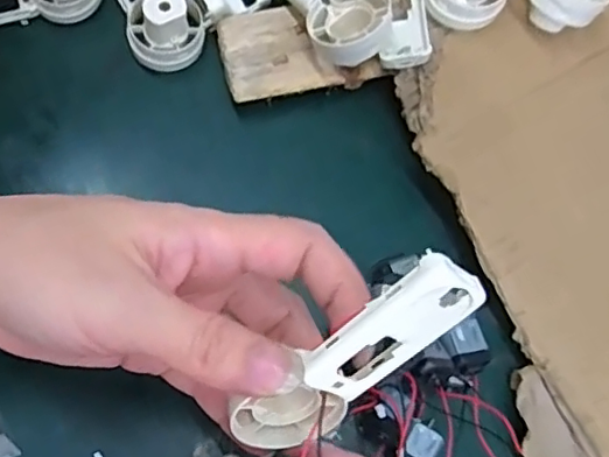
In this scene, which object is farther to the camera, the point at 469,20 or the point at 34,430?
the point at 469,20

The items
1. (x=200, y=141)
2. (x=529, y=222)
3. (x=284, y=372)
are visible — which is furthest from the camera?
(x=200, y=141)

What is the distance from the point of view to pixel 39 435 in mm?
294

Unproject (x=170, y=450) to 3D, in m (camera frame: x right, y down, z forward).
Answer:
(-0.063, 0.105, 0.301)

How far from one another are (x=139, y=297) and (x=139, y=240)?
2.4 centimetres

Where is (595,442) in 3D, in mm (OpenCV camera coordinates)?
(133, 100, 314)

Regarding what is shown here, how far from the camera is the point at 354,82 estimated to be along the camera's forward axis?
1.208 feet

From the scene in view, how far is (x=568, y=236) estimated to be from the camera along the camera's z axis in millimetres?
342

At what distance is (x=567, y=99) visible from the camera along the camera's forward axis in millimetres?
364

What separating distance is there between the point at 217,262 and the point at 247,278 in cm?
2.9

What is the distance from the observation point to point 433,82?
356 mm

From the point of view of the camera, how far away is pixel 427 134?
0.343 meters

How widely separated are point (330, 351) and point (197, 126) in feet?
0.682

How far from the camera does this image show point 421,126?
1.138 ft

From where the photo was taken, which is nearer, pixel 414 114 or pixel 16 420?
pixel 16 420

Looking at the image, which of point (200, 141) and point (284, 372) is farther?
point (200, 141)

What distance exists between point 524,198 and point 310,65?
12.6cm

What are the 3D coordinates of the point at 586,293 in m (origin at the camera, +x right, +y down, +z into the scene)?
(0.131, 0.032, 0.332)

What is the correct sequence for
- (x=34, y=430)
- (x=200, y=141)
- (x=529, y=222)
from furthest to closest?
(x=200, y=141) > (x=529, y=222) > (x=34, y=430)

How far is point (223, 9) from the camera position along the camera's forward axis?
14.34 inches

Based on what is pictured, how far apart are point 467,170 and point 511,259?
4.7 centimetres

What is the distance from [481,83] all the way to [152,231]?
8.39 inches

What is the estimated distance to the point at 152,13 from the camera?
35.1 cm
